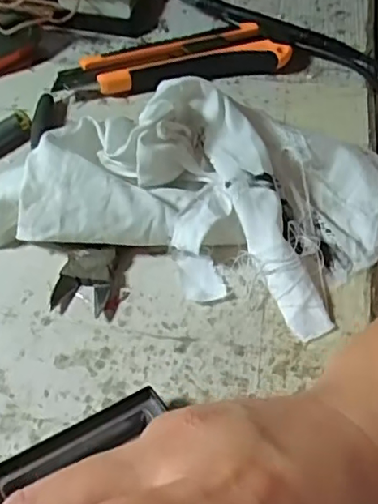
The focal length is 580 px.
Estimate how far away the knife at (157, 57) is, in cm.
37.7
